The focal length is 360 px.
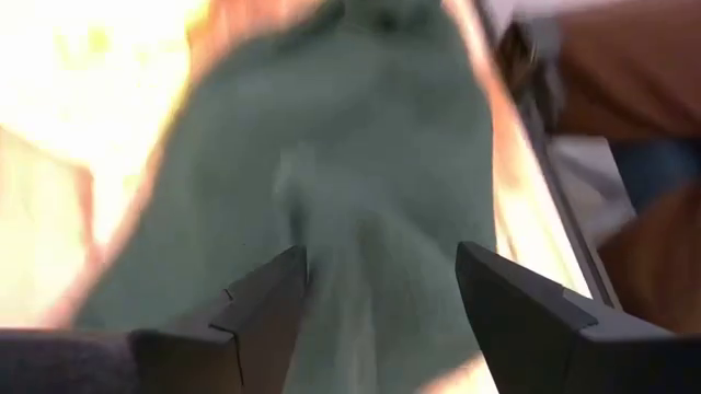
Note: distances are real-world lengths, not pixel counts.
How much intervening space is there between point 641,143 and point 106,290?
767mm

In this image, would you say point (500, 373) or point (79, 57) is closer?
point (500, 373)

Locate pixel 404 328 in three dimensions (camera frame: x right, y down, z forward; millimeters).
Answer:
(34, 86, 236)

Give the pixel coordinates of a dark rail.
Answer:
(565, 198)

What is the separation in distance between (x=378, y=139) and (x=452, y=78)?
0.092 metres

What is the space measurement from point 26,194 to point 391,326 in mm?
292

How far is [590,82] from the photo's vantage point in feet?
1.892

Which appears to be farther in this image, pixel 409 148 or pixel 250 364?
pixel 409 148

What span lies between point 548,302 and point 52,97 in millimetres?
387

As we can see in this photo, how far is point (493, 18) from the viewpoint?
35.7 centimetres

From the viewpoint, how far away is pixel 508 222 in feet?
0.950

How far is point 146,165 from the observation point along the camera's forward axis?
0.284 meters

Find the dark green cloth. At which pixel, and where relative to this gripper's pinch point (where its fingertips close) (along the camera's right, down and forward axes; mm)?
[351, 153], offset (-12, -58, 183)

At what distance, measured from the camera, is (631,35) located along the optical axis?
532 mm

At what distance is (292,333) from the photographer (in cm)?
9.1

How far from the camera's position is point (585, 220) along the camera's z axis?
0.296 metres

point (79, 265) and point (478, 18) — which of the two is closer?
point (79, 265)

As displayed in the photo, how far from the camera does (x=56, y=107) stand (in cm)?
29.4

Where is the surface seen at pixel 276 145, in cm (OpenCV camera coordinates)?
(-6.3, -4.6, 29.2)
